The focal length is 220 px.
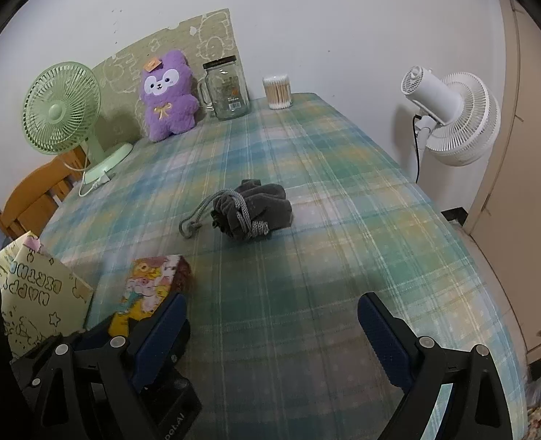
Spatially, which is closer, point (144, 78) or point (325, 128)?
point (325, 128)

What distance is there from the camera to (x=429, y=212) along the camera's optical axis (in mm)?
171

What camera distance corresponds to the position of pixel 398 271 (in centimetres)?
14.0

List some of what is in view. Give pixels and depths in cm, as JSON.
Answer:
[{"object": "pack", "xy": [153, 288], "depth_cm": 13.8}, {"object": "pouch", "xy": [255, 211], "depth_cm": 16.8}]

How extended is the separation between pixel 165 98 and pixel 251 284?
462mm

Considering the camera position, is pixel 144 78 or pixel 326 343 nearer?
pixel 326 343

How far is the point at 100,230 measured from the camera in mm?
256

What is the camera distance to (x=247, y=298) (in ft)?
0.49

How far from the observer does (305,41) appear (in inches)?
17.01

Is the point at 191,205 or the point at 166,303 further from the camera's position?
the point at 191,205

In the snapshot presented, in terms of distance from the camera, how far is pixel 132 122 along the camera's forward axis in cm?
51.3

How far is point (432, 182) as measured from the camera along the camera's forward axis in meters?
0.78

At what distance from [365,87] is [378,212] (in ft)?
1.75

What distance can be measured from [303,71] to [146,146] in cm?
44.0

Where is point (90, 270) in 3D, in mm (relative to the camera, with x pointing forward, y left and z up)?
(201, 216, -56)

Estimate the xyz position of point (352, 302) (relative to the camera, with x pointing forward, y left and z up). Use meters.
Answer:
(0.133, -0.053, -0.053)

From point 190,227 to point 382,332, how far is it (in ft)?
0.61

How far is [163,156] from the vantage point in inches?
15.12
